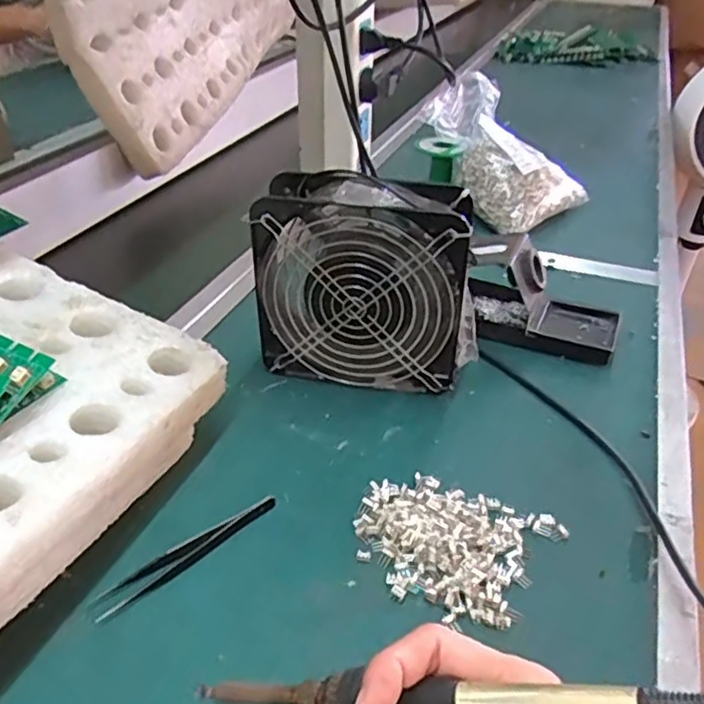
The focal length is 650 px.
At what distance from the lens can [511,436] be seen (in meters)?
0.464

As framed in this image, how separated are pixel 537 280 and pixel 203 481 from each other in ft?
1.025

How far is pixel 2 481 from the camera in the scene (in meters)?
0.309

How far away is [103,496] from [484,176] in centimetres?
54.0

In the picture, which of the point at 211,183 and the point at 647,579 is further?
the point at 211,183

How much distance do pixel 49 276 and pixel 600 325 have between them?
44.4 cm

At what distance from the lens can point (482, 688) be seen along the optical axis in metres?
0.237

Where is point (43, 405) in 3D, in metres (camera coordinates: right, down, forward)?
(-0.170, 0.030, 0.356)

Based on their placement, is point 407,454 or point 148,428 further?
point 407,454

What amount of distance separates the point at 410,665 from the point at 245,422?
0.253 meters

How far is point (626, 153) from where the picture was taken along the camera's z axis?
1016 millimetres

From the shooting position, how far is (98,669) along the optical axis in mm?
324

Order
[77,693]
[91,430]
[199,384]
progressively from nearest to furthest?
1. [77,693]
2. [91,430]
3. [199,384]

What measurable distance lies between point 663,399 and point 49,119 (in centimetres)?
103.8

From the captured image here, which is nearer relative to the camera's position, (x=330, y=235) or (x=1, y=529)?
(x=1, y=529)

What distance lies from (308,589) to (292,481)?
7.8 cm

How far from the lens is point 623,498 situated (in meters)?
0.412

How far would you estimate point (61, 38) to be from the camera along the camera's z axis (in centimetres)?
66.2

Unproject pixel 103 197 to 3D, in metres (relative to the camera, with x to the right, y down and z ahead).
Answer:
(-0.298, -0.185, 0.775)

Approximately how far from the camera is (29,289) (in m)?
0.442

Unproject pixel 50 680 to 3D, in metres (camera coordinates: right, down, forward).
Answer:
(-0.149, 0.162, 0.318)

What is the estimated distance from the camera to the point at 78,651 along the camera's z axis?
0.329 metres

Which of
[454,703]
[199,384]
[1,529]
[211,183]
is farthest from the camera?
[211,183]
